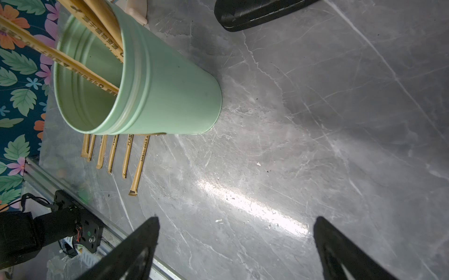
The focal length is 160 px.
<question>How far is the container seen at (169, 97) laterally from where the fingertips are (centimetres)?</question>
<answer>Left 6.3 centimetres.</answer>
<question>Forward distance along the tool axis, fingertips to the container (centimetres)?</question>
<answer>9.1 centimetres.</answer>
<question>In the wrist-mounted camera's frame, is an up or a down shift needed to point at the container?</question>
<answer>Up.</answer>
